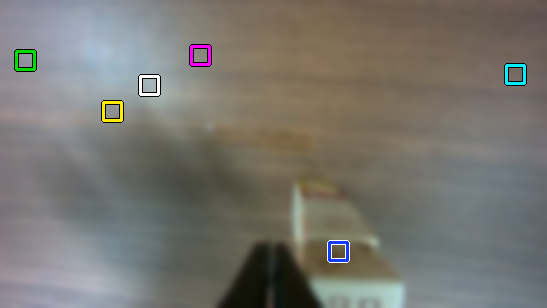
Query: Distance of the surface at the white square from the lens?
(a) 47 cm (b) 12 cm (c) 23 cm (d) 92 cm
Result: (c) 23 cm
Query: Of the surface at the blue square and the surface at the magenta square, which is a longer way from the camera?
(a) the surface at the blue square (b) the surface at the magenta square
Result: (b) the surface at the magenta square
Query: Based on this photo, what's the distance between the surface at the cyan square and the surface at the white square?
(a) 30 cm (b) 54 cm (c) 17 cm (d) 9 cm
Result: (a) 30 cm
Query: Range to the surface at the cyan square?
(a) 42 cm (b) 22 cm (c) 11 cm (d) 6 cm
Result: (b) 22 cm
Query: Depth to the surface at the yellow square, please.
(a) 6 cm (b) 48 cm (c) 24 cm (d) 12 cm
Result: (c) 24 cm
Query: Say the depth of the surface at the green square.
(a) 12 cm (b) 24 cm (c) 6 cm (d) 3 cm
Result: (b) 24 cm
